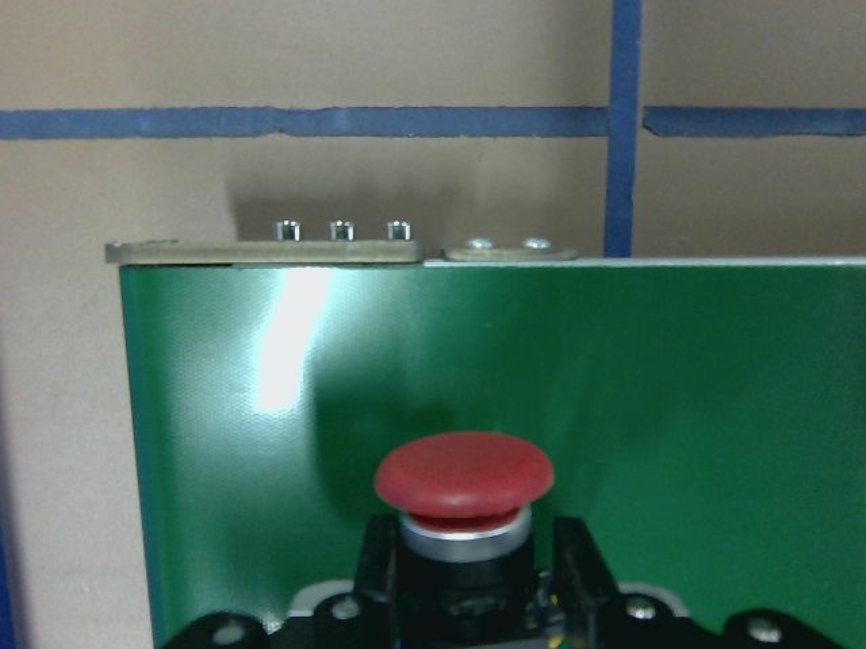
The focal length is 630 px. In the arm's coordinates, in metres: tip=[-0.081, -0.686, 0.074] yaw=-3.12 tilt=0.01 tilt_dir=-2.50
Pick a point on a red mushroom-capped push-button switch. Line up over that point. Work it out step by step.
Red mushroom-capped push-button switch: pixel (466, 471)
Going straight down, the gripper lands at: (485, 551)
Error right in the image ≈ -0.004 m
Error up in the image ≈ 0.028 m
Image right, in the arm's axes = (cos(yaw), sin(yaw)) = (cos(-3.12), sin(-3.12)) = (-1.000, -0.022)
Image up, in the arm's axes = (-sin(yaw), cos(yaw)) = (0.022, -1.000)
Move = error right × image right + error up × image up = -0.004 × (-1.000, -0.022) + 0.028 × (0.022, -1.000) = (0.005, -0.028) m
Goal = tip + move = (-0.081, -0.686) + (0.005, -0.028) = (-0.076, -0.714) m
Length of the move = √(0.005² + (-0.028)²) = 0.028 m
Lined up before moving (within 0.02 m)? 0.028 ≥ 0.02, so no
